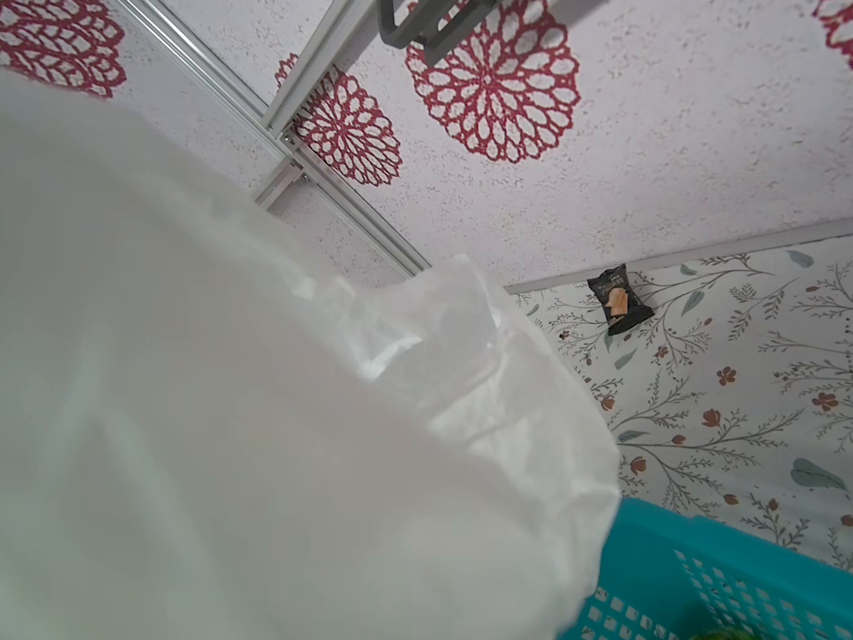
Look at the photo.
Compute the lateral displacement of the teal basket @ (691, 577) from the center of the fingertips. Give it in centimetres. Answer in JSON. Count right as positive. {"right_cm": 12.0}
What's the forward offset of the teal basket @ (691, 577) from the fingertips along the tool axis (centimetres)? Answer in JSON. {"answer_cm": 9.9}
